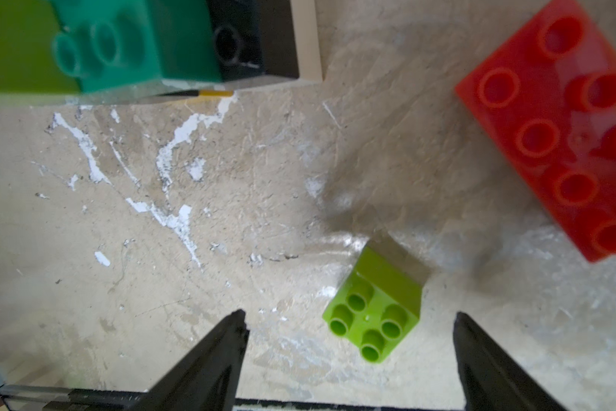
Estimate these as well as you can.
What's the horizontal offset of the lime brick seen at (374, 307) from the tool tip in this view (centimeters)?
right by 1.2
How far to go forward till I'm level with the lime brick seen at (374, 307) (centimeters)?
1.1
